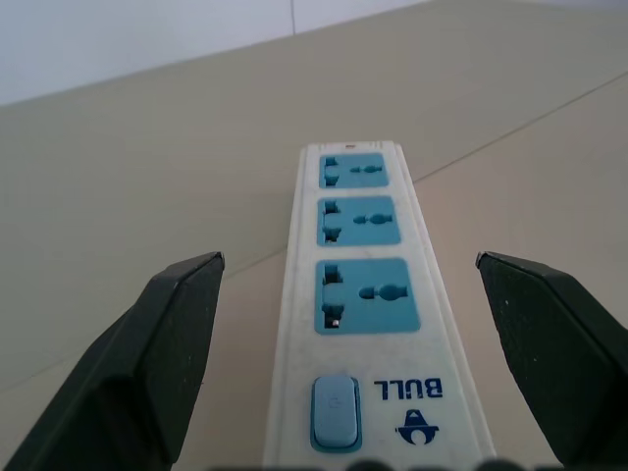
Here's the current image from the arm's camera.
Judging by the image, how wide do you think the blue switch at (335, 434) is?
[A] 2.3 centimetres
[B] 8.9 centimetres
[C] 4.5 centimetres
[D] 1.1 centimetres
D

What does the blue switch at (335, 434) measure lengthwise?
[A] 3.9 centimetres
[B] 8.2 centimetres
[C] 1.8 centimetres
C

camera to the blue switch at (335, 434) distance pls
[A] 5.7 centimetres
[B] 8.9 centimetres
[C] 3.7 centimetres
B

